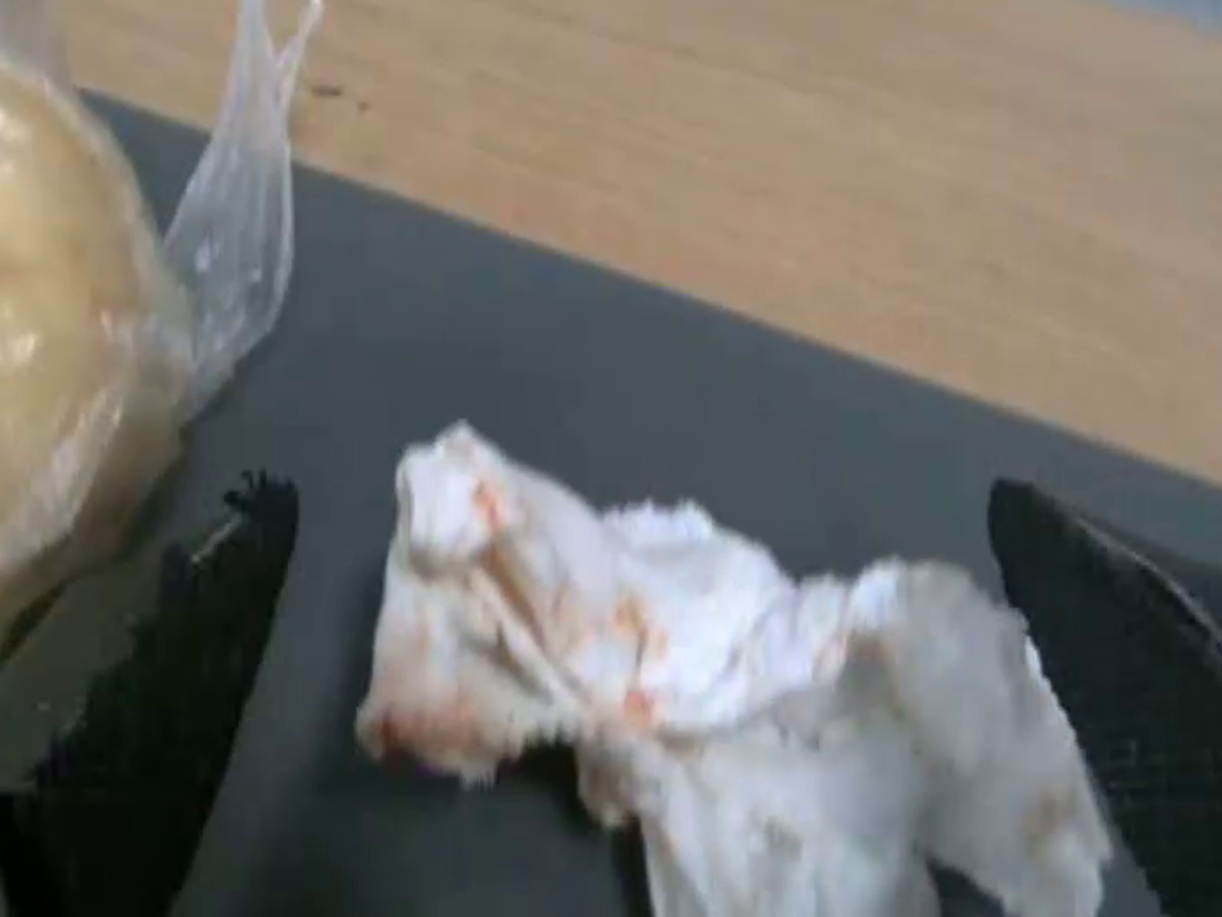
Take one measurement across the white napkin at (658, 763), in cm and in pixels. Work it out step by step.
Real span ≈ 9.6 cm
Opposite edges: (373, 681), (1101, 892)
Span in the image = √((1101 - 373)² + (892 - 681)²) = 758 px
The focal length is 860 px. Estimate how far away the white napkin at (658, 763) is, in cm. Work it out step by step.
Distance from the camera = focal length · real span / span in the image = 860 · 9.6 / 758 = 10.9 cm
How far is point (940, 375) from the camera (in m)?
0.185
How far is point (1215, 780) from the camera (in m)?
0.082
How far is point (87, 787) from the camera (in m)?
0.075
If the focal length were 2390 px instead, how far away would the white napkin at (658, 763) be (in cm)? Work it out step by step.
Distance from the camera = focal length · real span / span in the image = 2390 · 9.6 / 758 = 30.3 cm
